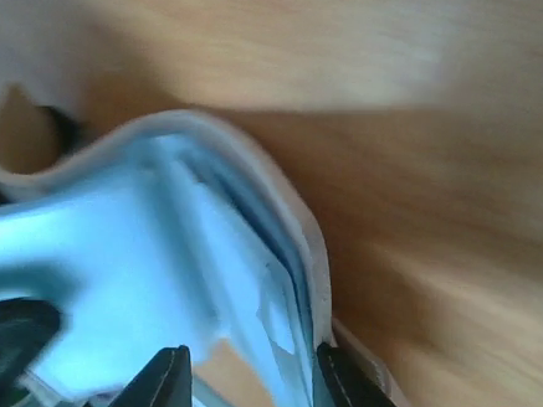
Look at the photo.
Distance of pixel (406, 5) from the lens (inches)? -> It's roughly 2.8 in from the lens.
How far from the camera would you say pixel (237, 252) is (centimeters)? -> It's about 11.8 cm away.
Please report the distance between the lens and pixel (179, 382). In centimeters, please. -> About 8.4 cm from the camera.
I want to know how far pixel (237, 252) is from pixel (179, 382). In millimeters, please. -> approx 39 mm
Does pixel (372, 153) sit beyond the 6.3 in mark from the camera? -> No.
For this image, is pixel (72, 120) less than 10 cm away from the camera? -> No.
